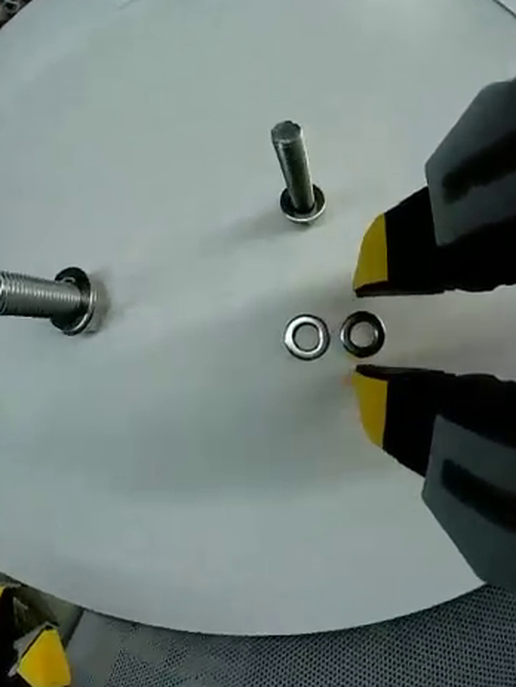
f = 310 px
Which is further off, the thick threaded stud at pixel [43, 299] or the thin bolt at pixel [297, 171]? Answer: The thick threaded stud.
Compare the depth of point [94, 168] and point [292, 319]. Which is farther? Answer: Point [94, 168].
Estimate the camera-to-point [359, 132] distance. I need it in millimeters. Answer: Roughly 128 mm.
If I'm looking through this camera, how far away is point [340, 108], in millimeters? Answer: Roughly 129 mm.
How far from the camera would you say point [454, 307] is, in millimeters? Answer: Roughly 122 mm.
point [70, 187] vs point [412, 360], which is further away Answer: Point [70, 187].
